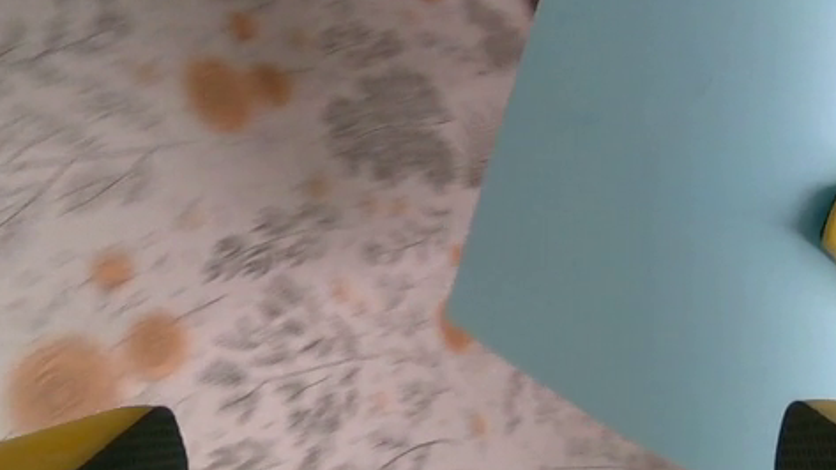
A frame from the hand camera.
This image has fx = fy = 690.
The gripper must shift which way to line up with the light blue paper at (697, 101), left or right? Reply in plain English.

Relative to the gripper, the light blue paper at (697, 101) is on the right.

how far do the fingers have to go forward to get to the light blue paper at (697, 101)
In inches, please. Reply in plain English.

Projected onto the approach axis, the distance from the fingertips to the light blue paper at (697, 101) comes to 4.6 inches.

